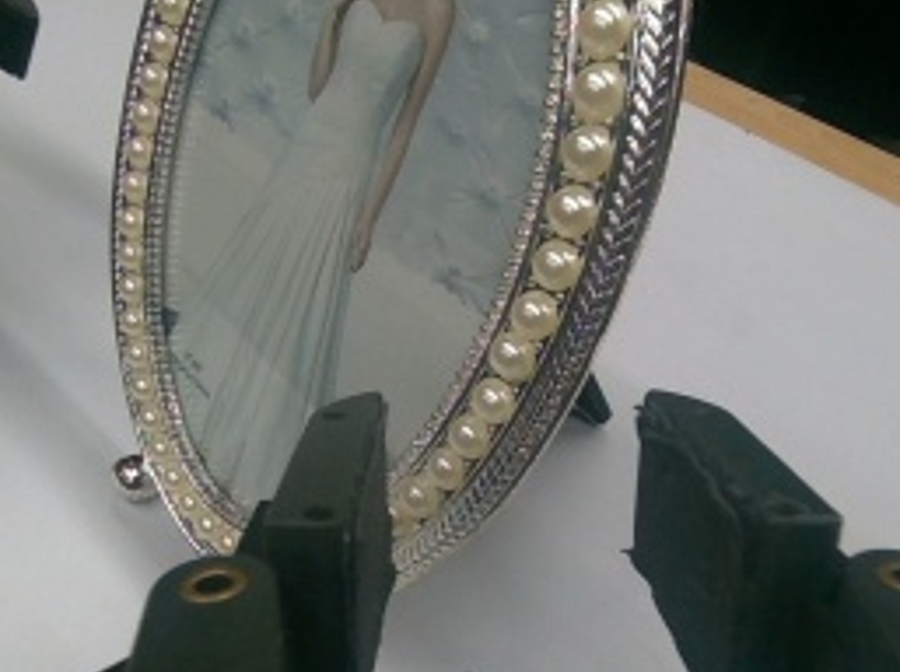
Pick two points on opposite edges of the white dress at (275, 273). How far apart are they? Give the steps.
Real size ≈ 8.8 cm
Opposite edges: (222, 485), (323, 88)
Apparent size = √((323 − 222)² + (485 − 88)²) = 410 px
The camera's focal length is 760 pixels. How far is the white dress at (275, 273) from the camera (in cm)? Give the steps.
Depth = focal length × real size / apparent size = 760 × 8.8 / 410 = 16.3 cm
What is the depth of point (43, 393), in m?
0.216
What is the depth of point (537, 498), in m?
0.213
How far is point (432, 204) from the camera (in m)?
0.129
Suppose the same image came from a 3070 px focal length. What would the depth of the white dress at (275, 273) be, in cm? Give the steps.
Depth = focal length × real size / apparent size = 3070 × 8.8 / 410 = 65.9 cm
